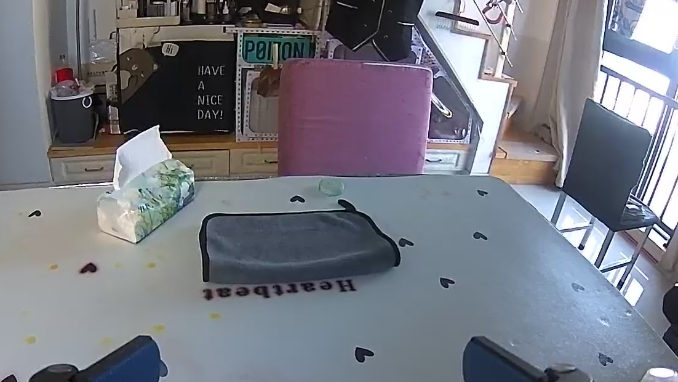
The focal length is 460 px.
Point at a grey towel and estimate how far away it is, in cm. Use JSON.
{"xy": [298, 246], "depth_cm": 71.6}
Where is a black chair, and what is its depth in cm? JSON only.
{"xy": [611, 178], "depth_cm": 161.7}
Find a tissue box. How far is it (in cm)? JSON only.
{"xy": [147, 203], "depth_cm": 69.2}
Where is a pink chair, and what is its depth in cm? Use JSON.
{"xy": [354, 117], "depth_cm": 208.1}
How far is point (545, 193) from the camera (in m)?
2.730
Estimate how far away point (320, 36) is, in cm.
207.0
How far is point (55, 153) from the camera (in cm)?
209.8
